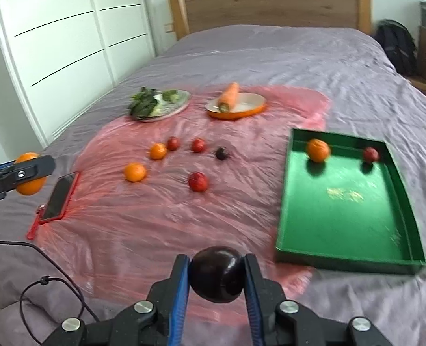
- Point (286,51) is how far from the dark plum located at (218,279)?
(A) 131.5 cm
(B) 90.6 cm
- (A)
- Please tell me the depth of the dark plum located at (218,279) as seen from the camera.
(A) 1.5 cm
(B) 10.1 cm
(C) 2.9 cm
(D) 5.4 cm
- (B)
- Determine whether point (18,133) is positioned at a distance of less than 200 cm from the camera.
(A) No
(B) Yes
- (B)
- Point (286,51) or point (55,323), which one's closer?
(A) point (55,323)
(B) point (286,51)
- (A)
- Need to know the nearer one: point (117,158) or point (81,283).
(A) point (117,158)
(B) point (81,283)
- (B)
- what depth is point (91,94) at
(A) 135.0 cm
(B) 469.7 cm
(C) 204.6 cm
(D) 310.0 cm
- (A)
